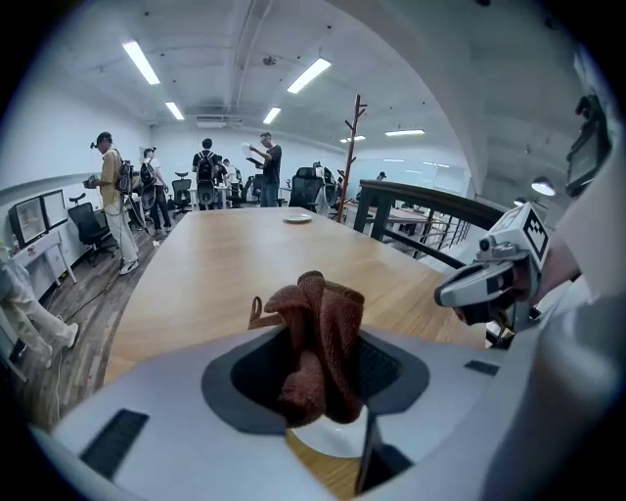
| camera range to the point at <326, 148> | 5010 mm. |
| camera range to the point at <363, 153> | 4619 mm. |
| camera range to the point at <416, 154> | 3520 mm. |
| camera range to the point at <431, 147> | 3131 mm. |
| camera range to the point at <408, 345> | 65 mm. |
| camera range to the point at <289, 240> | 519 mm. |
